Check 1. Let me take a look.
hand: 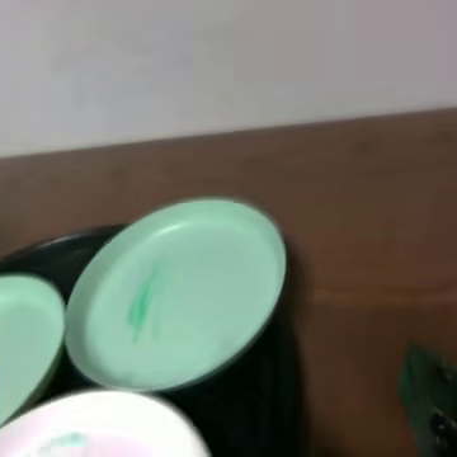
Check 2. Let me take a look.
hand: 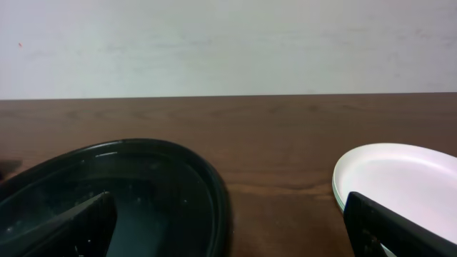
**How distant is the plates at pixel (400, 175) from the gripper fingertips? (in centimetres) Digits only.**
32.4

